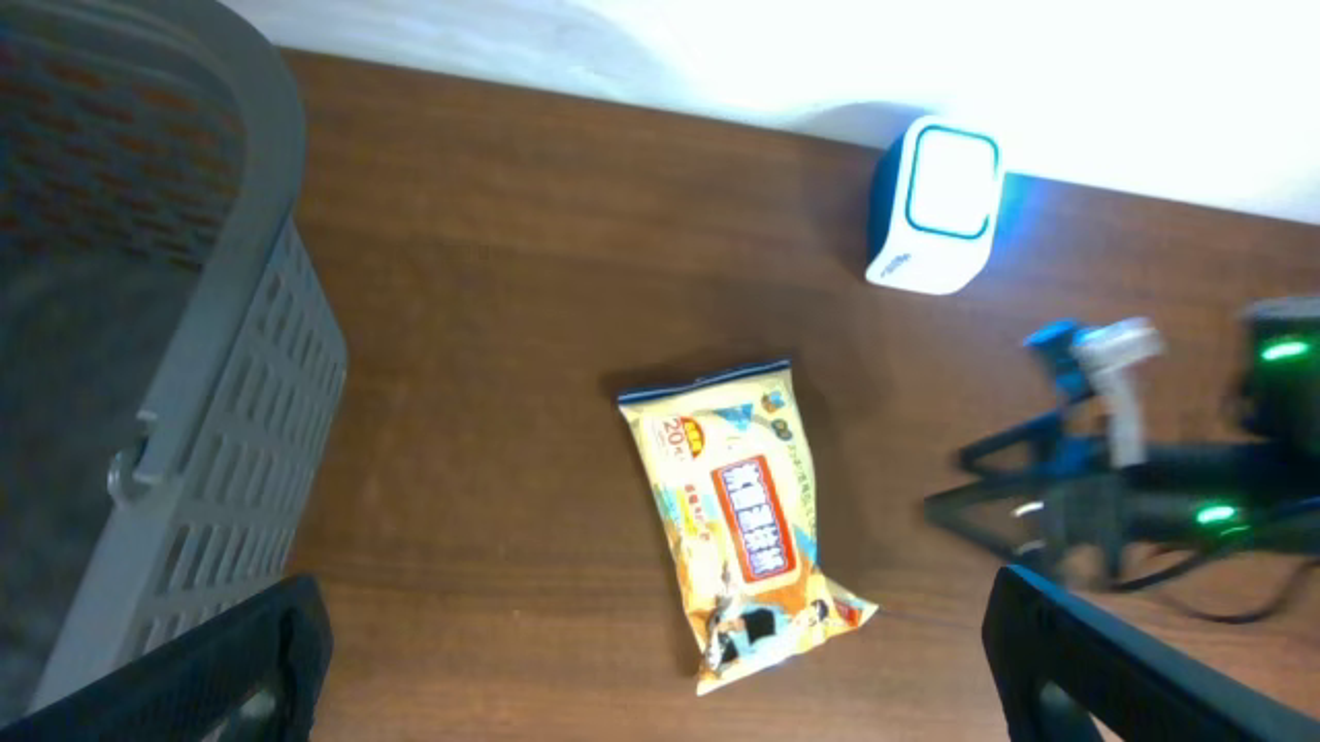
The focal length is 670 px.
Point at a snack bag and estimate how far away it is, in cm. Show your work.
Location: (716, 425)
Edge pixels: (713, 378), (788, 657)
Size in the image = √((788 − 713)² + (657 − 378)²) = 289 px
Physical size ≈ 20.6 cm
Depth = focal length × physical size / size in the image = 670 × 20.6 / 289 = 47.8 cm
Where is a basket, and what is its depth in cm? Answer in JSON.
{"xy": [186, 155], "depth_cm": 33.4}
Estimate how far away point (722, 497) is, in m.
0.481
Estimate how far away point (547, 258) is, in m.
0.546
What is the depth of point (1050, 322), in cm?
61.5
